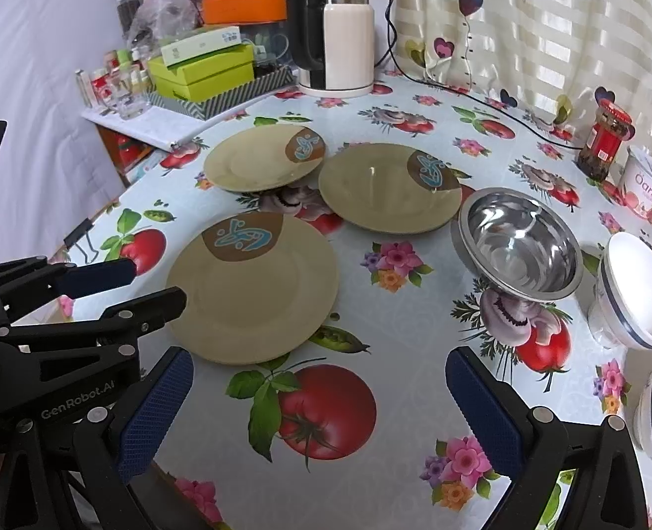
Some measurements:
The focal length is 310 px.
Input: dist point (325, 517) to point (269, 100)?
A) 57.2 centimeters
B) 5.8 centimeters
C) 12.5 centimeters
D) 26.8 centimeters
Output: A
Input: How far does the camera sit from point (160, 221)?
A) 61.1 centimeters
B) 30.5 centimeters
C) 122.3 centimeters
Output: B
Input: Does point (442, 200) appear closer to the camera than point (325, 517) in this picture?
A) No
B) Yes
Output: A
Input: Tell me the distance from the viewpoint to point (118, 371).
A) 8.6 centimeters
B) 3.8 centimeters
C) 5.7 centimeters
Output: A
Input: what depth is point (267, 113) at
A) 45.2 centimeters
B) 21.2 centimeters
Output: A
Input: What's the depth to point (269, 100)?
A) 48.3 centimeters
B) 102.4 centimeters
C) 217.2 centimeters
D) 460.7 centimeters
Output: A
